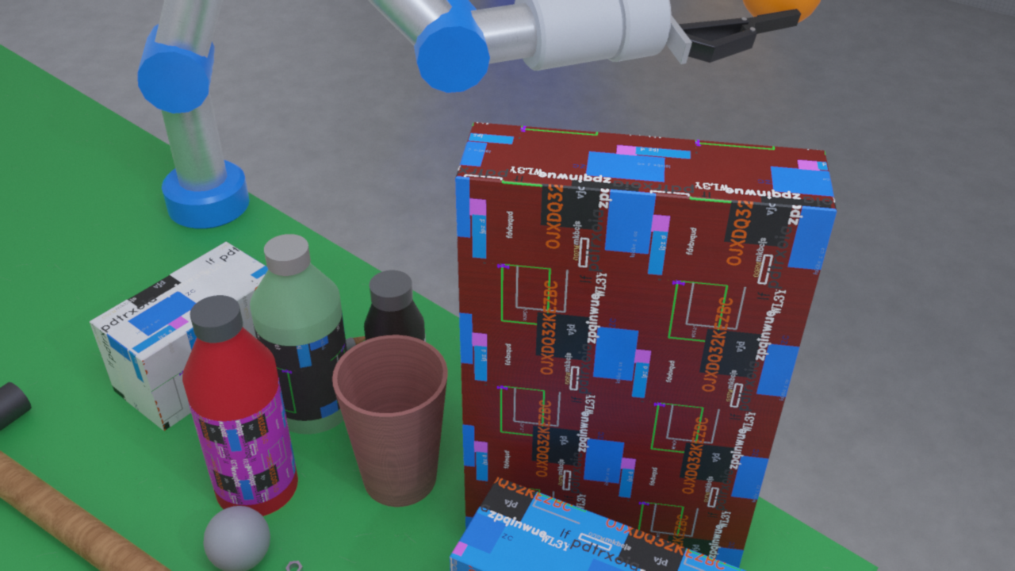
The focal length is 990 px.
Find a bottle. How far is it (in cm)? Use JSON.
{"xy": [238, 410], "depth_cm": 62.7}
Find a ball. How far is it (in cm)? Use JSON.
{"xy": [236, 538], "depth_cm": 63.6}
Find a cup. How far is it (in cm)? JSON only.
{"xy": [396, 438], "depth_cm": 64.4}
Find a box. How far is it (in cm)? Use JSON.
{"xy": [633, 319], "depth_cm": 53.1}
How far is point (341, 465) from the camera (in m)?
0.732
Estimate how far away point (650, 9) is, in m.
0.841
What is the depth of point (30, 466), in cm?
72.9
